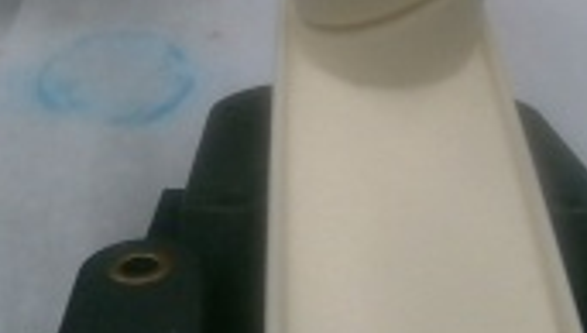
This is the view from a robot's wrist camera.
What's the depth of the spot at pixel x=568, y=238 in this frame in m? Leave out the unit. 0.081
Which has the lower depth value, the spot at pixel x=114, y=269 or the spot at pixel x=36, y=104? spot at pixel x=114, y=269
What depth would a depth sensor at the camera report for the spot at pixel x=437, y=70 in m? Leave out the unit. 0.093
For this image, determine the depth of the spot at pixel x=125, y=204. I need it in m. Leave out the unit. 0.195
